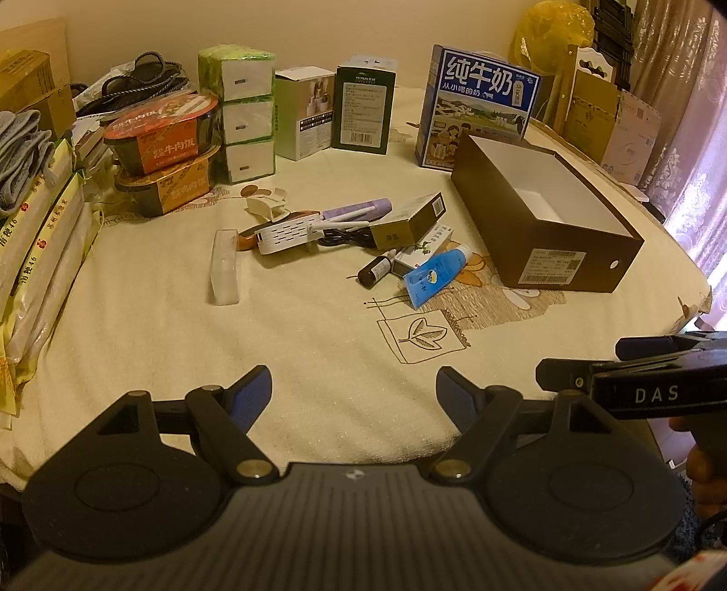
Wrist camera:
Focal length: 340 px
How far off is the blue tube at column 434, row 276 from the gold-brown carton at column 408, row 222 (millimeters)? Roughly is fine. Just the number. Answer: 80
What is the direct line distance between the white slotted block at column 291, row 232 and the small brown bottle at column 375, row 272 (millimeters)? Roughly is fine. Just the number. Answer: 121
What depth does the camera see the blue tube at column 434, row 276 at (millimeters)? Roughly is fine. Just the number. Answer: 439
between the purple pen at column 379, row 207 and the gold-brown carton at column 408, row 222 which is further from camera Answer: purple pen
Length of the straight line joining the point at column 276, row 22 and the blue milk box at column 482, row 100 (millimeters)? Roughly is fine. Just the number. Answer: 914
From where this photo was taken, how far away is the white slotted block at column 291, row 232 (millimeters)? Roughly is fine. Just the number. Answer: 434
which one closer to camera, the small brown bottle at column 375, row 272 or the point at column 541, row 177? Answer: small brown bottle at column 375, row 272
Which is closest to the camera between the point at column 448, row 425 and the blue milk box at column 482, row 100? Answer: point at column 448, row 425
